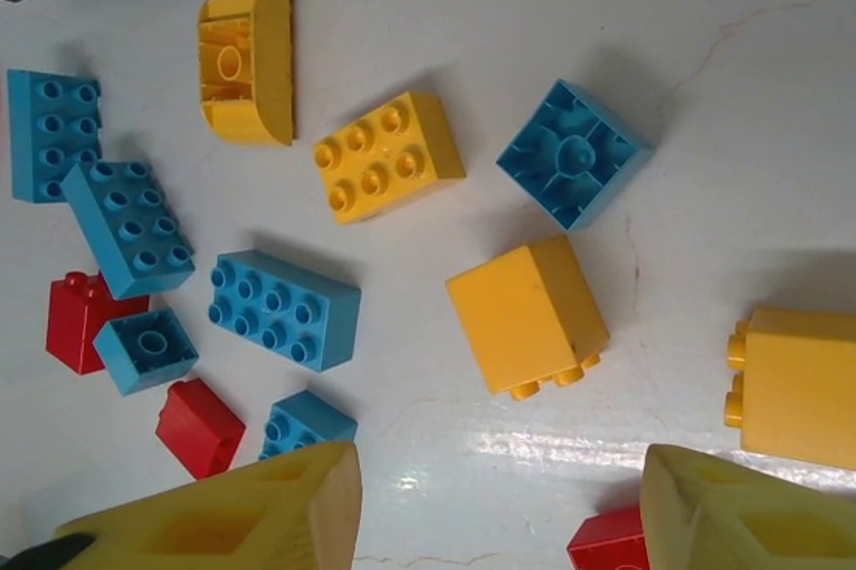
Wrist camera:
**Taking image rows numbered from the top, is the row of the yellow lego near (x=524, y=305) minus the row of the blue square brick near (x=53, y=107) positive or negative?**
Positive.

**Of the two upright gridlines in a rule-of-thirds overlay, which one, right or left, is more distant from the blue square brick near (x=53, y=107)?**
Right.

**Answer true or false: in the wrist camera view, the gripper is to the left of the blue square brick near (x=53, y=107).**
False.

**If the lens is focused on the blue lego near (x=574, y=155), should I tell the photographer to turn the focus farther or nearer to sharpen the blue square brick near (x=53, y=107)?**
Farther.

